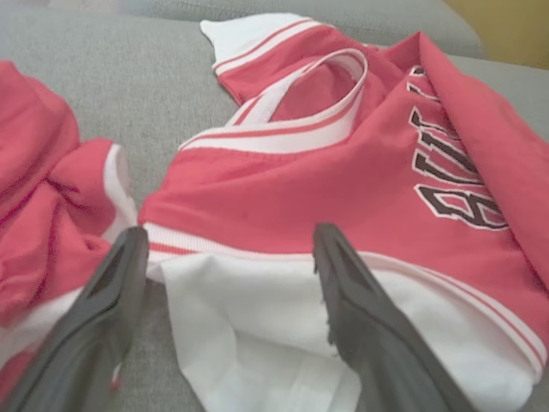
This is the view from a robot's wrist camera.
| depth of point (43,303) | 11.3 centimetres |
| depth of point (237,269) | 13.8 centimetres |
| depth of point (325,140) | 20.3 centimetres |
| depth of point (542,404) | 16.8 centimetres |
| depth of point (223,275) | 13.7 centimetres |
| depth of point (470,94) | 25.6 centimetres |
